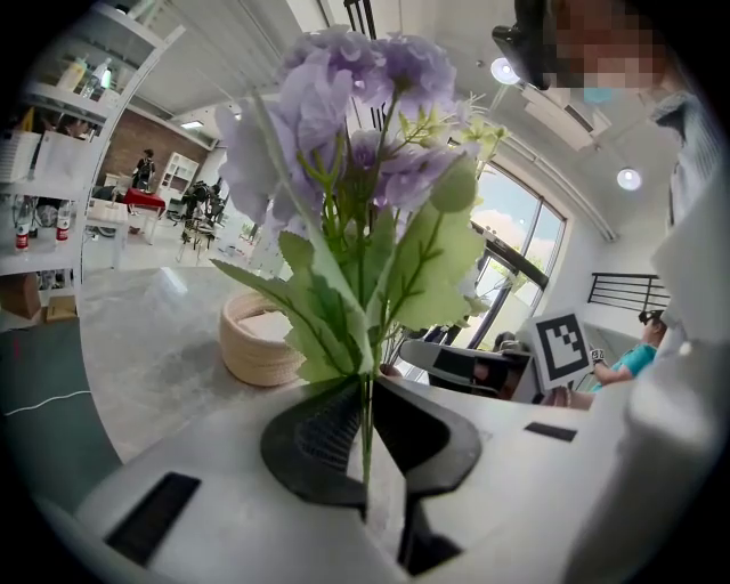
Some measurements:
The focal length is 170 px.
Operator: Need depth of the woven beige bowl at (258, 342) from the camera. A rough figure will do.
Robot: Looks like 19cm.
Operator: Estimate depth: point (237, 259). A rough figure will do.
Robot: I'd say 336cm.
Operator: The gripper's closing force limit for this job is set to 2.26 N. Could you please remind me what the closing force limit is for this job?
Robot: 2.26 N
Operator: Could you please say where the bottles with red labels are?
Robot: They are on a white shelf at the left.
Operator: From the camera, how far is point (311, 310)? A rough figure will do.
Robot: It's about 10cm away.
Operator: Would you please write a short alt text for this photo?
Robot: A gripper holds purple flowers with green leaves in a bright, white-walled room.
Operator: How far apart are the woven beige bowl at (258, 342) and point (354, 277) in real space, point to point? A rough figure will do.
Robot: I'd say 17cm.
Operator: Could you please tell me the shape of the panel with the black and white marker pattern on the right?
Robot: Roughly square
